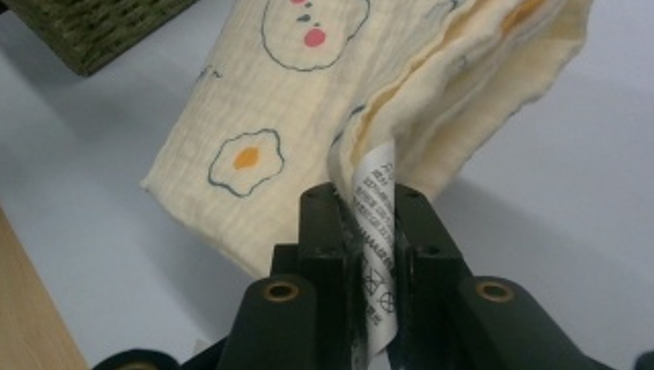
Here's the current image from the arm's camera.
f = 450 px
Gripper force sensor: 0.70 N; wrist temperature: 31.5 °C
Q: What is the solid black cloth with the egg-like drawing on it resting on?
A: The cloth is cream, on a white surface.
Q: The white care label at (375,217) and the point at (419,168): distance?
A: 0.045 meters
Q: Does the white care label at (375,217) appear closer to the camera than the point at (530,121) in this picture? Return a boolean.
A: True
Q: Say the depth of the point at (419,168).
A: 0.126 meters
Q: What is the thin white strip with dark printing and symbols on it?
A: It is a care label attached to the cloth.
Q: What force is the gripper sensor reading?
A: The gripper force sensor reads 0.70 N.
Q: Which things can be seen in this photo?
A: Folded patterned cloth, care label, black gripper, woven item, white surface.
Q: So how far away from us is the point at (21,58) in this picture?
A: 0.391 meters
